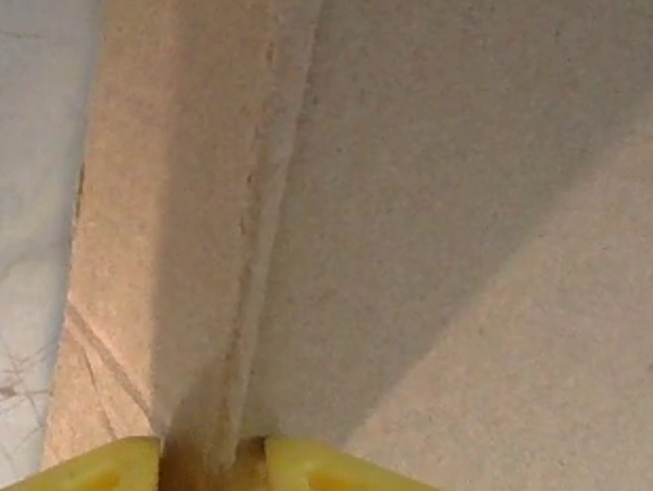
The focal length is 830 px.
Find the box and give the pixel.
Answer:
[535, 83]

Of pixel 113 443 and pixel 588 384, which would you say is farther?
pixel 588 384

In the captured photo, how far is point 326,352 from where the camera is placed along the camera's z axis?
0.291 ft

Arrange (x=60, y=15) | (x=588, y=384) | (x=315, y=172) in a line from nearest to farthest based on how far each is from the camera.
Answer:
1. (x=315, y=172)
2. (x=60, y=15)
3. (x=588, y=384)

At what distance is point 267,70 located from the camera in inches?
2.80

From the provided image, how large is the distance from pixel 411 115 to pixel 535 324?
38 mm

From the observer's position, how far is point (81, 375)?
4.29 inches

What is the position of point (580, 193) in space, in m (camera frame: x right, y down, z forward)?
(0.029, -0.006, 0.102)

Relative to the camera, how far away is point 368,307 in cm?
9.0

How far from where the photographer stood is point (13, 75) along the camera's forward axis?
0.324ft

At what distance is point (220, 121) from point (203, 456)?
1.31 inches

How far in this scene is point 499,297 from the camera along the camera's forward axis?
102mm

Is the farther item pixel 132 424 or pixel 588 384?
pixel 588 384

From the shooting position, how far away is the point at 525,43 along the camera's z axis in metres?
0.088

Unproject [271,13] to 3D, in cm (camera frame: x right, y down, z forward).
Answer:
(-0.5, -2.0, 7.0)

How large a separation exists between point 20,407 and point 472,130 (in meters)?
0.076

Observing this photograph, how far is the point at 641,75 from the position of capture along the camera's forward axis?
0.101 metres

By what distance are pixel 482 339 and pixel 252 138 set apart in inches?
1.73
